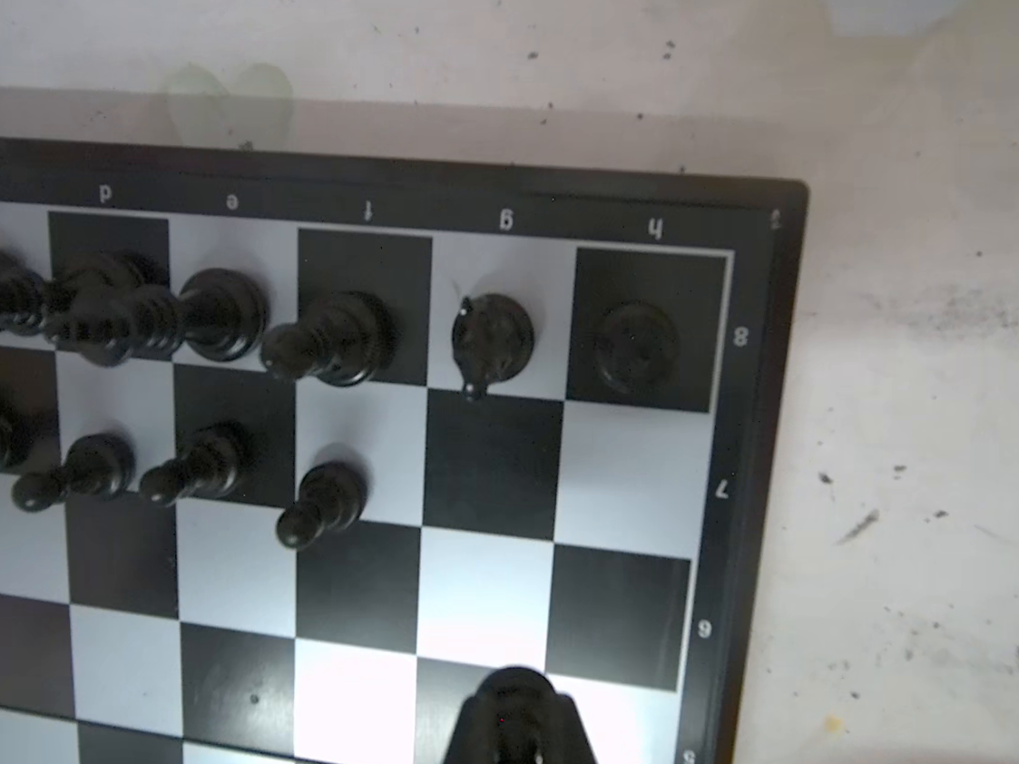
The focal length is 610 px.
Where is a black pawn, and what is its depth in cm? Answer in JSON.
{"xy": [326, 510], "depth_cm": 13.6}
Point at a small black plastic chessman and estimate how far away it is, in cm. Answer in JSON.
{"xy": [204, 472], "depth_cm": 14.0}
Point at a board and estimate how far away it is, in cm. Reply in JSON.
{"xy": [90, 695], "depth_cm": 16.7}
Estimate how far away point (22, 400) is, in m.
0.15
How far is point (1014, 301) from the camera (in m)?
0.14
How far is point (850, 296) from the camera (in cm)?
14.2
